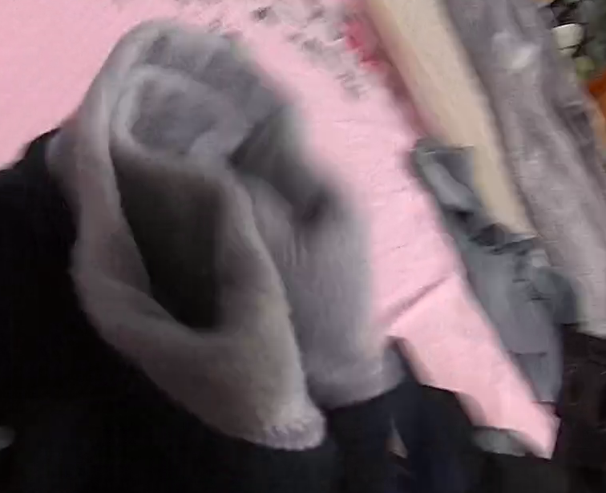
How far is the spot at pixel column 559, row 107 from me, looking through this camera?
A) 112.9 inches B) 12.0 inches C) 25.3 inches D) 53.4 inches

C)

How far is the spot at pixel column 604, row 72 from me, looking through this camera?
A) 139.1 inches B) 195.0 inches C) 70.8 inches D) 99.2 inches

C)

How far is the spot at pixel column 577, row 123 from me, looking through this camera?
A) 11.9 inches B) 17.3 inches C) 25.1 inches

C)

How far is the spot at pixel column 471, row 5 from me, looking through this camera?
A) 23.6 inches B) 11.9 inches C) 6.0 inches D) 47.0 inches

A)

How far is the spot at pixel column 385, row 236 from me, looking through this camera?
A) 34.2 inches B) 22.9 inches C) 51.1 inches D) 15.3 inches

D)

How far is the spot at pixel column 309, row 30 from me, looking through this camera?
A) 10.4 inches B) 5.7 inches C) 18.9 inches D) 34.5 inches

C)

